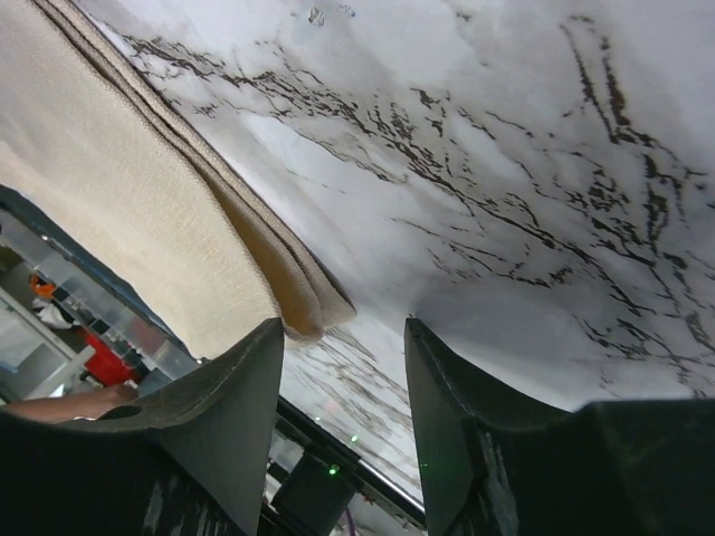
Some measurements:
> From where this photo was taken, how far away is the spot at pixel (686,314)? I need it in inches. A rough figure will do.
3 in
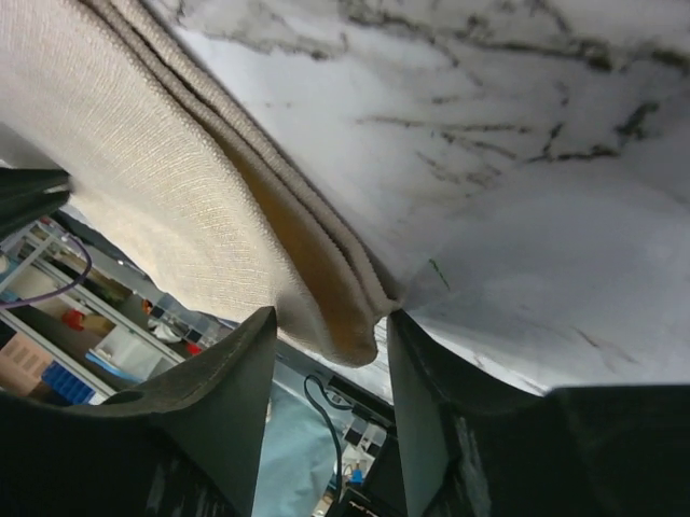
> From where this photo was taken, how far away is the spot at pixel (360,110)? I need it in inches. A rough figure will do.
3 in
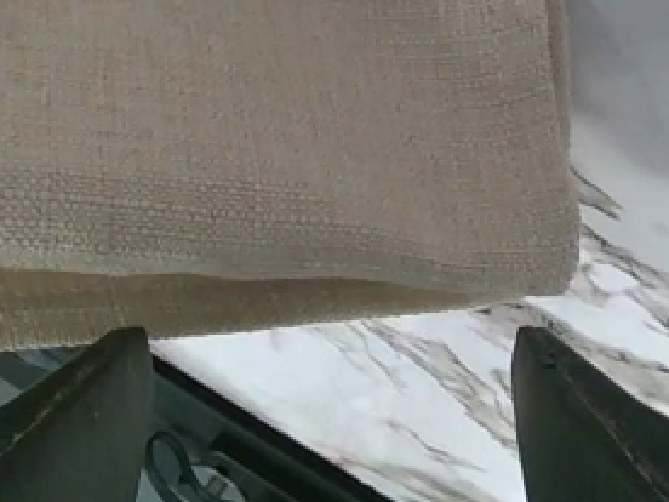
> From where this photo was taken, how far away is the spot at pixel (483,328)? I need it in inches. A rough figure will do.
10 in
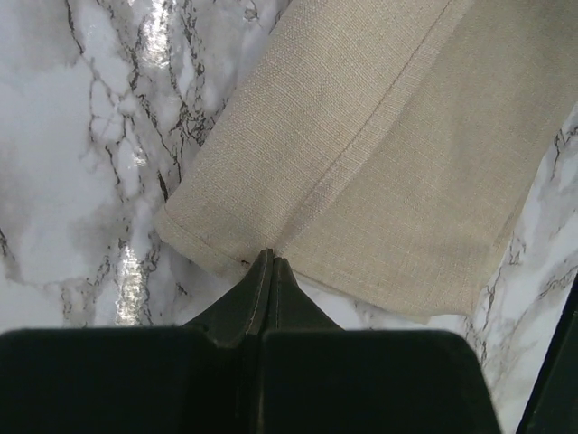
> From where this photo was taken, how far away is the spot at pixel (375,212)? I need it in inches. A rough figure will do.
8 in
